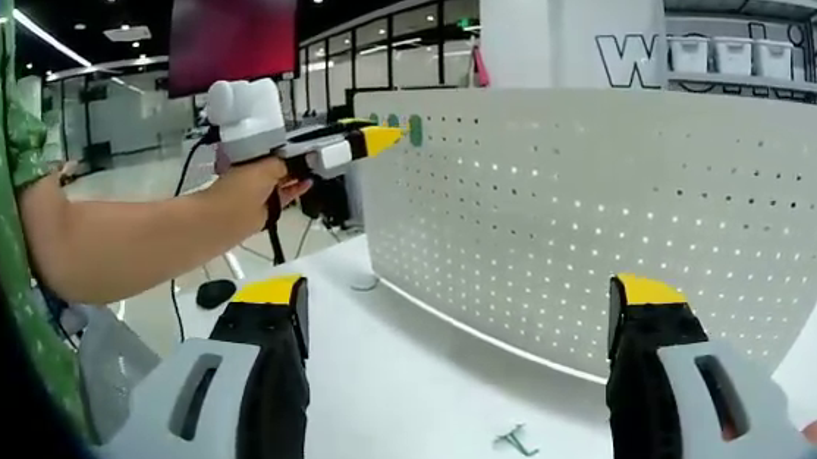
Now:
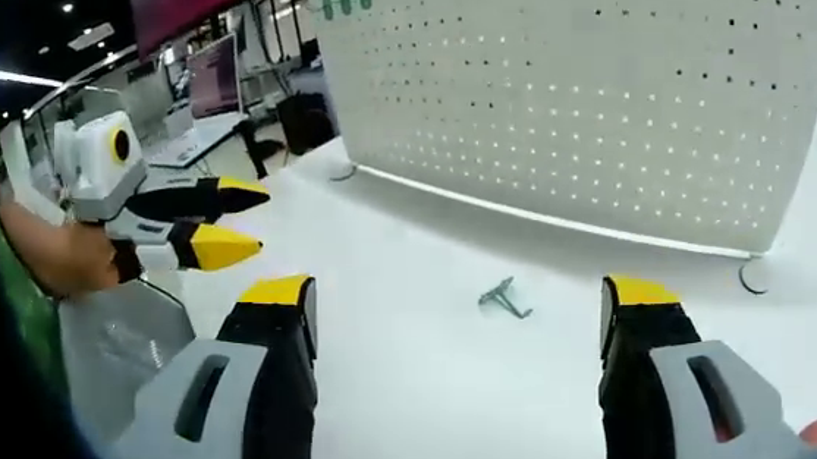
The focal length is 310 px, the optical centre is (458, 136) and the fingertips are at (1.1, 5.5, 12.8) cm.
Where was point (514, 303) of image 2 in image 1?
[523, 443]
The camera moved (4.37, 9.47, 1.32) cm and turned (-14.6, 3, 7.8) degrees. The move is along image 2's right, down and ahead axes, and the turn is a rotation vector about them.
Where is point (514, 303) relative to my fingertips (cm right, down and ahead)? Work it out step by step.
In image 1: (523, 443)
Lens distortion: too large to triangulate
Depth ≈ 27.2 cm
Right of the camera ≈ 5.5 cm
Down from the camera ≈ 16.6 cm
Offset = (right, down, depth) - fingertips = (5.5, 16.6, 27.2) - (1.1, 5.5, 12.8) = (4.4, 11.1, 14.4) cm
Is that point where the fingertips would close? no
